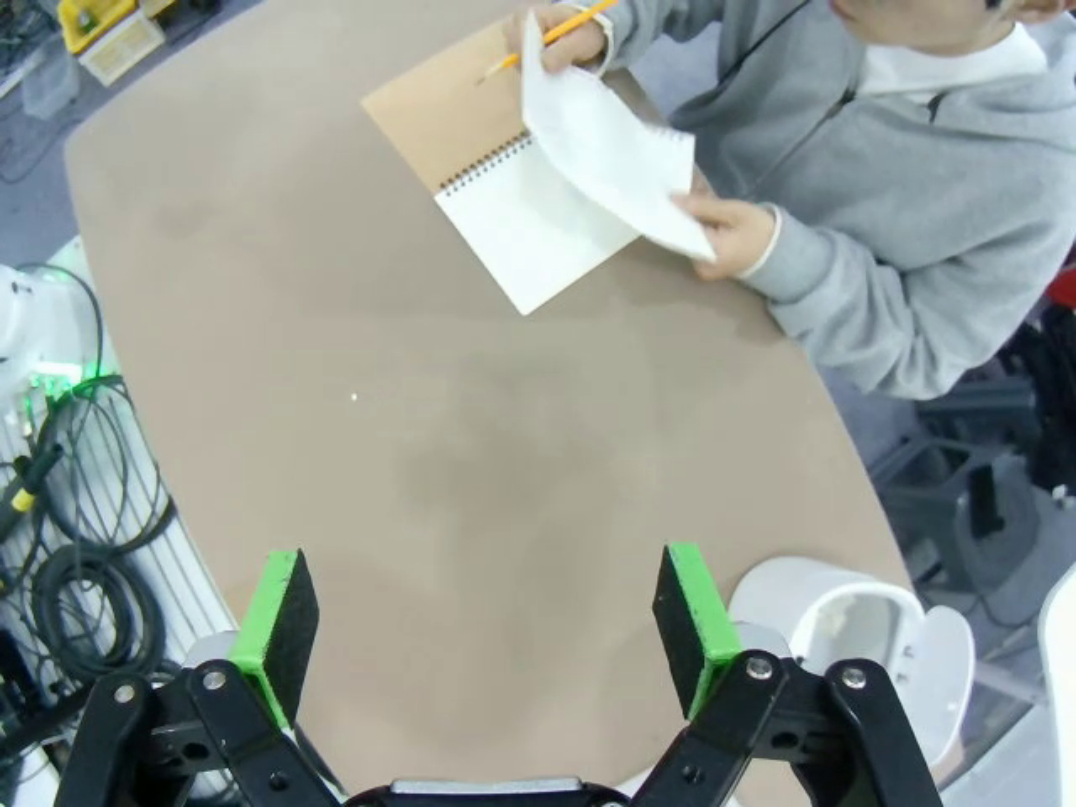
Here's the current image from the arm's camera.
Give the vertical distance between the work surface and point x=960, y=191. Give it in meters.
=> It's 0.167 metres up.
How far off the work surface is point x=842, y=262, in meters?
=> It's 0.074 metres up.
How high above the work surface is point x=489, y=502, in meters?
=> It's 0.000 metres up.
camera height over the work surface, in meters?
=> It's 0.532 metres up.
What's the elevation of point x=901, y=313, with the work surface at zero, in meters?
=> Its height is 0.062 metres.
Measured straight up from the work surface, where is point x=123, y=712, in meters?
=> It's 0.450 metres up.
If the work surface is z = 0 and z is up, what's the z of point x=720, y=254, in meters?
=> It's 0.066 metres up.
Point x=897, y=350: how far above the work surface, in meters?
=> It's 0.056 metres up.
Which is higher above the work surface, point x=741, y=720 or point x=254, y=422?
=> Point x=741, y=720 is higher.
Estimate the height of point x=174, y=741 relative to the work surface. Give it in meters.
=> Its height is 0.445 metres.
